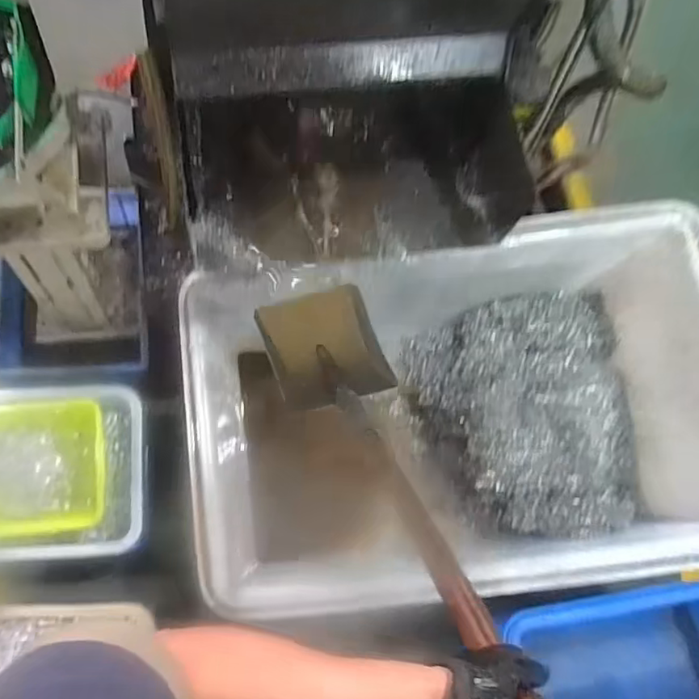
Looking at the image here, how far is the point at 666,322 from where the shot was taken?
130.2cm

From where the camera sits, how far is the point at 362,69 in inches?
38.88

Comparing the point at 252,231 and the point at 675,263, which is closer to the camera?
the point at 252,231

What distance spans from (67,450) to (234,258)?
55.6 cm

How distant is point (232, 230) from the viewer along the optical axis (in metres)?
1.06

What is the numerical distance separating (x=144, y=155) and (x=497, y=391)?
38.10 inches

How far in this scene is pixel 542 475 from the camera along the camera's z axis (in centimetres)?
123.4

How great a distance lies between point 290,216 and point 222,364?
35.9cm

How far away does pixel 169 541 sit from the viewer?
3.723 ft

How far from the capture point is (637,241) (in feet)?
4.43

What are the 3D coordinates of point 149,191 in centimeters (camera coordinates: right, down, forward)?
(-45.8, -35.2, 124.0)

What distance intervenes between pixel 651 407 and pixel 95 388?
1.21 meters

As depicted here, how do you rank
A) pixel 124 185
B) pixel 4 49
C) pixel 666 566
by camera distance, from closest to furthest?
pixel 4 49 < pixel 666 566 < pixel 124 185

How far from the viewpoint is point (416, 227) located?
112.3cm

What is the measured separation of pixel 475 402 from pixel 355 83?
2.268 feet

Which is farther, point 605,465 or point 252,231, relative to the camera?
point 605,465

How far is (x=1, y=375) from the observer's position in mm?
1099

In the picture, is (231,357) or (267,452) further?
(267,452)

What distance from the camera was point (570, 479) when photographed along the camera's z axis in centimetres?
121.8

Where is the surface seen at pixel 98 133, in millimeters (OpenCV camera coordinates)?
(-490, -412, 1056)

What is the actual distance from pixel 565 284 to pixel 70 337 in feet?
3.88

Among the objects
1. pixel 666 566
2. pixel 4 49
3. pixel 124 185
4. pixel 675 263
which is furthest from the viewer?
pixel 124 185

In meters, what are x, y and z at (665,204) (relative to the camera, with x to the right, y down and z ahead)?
(0.600, -0.274, 1.263)
